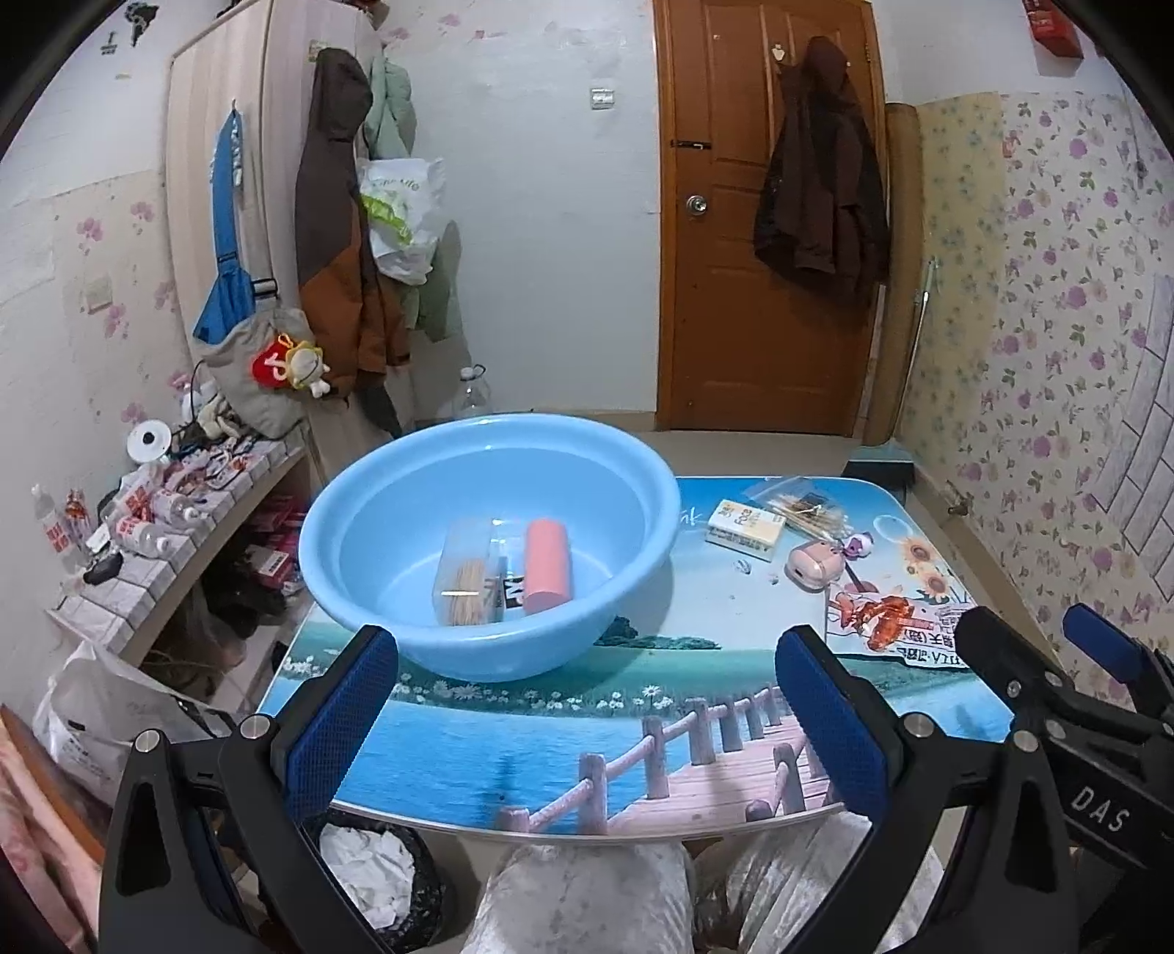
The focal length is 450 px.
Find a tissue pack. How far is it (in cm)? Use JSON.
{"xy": [745, 523], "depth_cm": 37.7}
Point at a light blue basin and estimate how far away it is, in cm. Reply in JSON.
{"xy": [344, 514], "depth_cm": 30.5}
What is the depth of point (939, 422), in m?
1.226
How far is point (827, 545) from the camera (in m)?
0.342
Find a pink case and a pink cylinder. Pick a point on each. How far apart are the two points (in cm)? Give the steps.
Pink case: at (815, 563), depth ≈ 32.4 cm
Pink cylinder: at (547, 565), depth ≈ 32.1 cm
Gap across the image ≈ 21.0 cm
Depth gap = 32.4 - 32.1 = 0.3 cm
Straight-line distance = √(gap across the image² + depth gap²) = √(21.0² + 0.3²) = 21.0 cm
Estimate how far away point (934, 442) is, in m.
1.264
